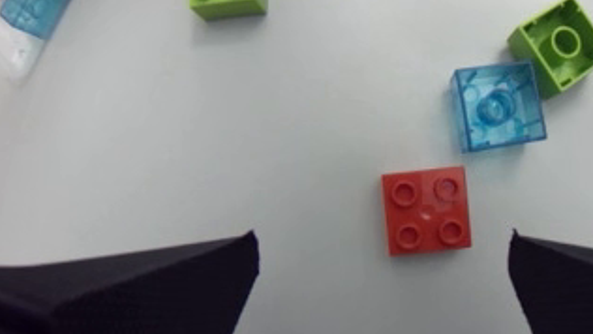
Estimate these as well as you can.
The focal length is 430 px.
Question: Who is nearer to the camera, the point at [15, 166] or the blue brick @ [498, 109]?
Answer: blue brick @ [498, 109]

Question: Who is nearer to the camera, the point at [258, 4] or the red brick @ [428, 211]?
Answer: red brick @ [428, 211]

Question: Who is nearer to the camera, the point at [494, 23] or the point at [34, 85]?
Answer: point at [494, 23]

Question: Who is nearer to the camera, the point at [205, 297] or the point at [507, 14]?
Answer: point at [205, 297]

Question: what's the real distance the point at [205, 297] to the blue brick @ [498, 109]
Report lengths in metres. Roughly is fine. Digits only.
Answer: 0.12

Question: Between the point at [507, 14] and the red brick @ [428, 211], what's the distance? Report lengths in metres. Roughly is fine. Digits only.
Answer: 0.10

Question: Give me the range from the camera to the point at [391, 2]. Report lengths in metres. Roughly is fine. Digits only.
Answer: 0.17

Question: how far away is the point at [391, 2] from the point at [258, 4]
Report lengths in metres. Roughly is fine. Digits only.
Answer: 0.06

